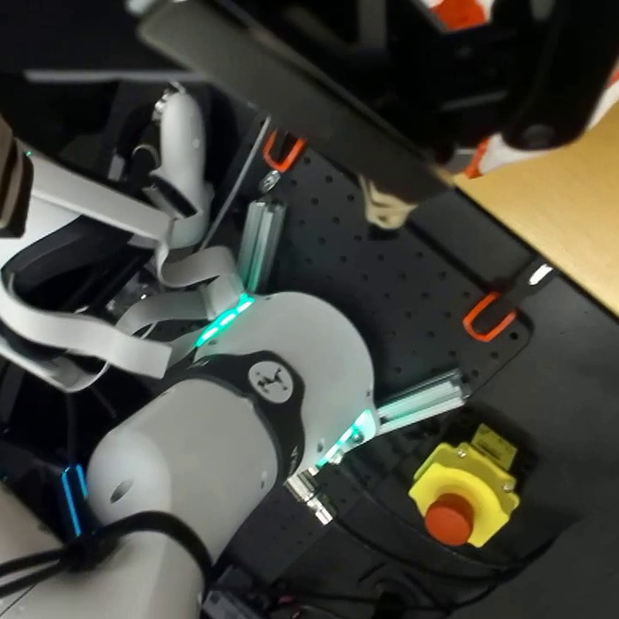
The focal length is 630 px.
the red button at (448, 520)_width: 1.5 in
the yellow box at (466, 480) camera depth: 19.9 in
